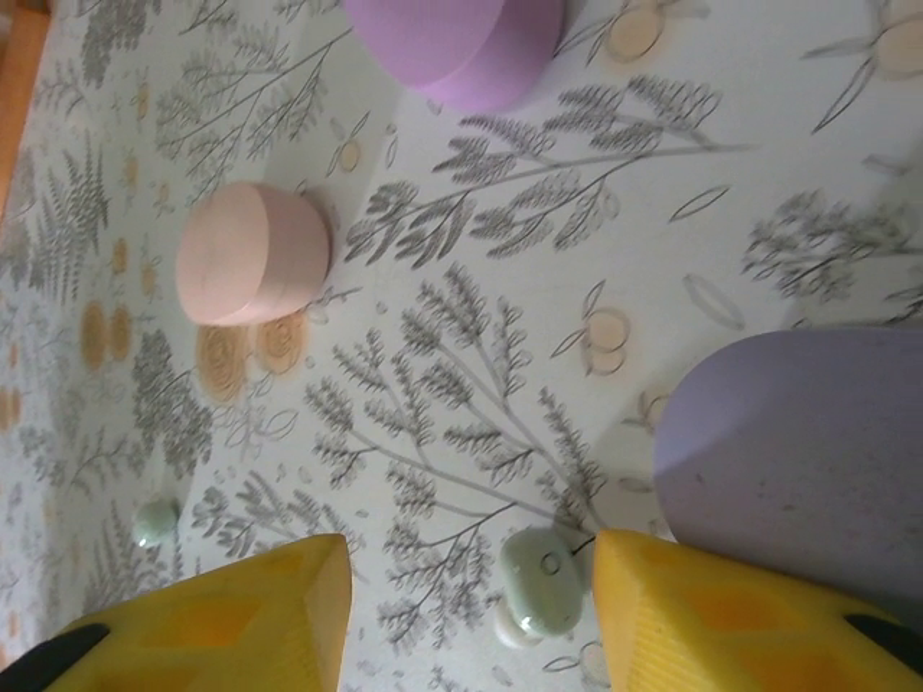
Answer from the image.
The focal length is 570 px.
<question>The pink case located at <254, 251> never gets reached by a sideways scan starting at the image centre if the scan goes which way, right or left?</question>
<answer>right</answer>
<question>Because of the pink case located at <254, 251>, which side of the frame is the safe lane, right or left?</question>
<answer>right</answer>
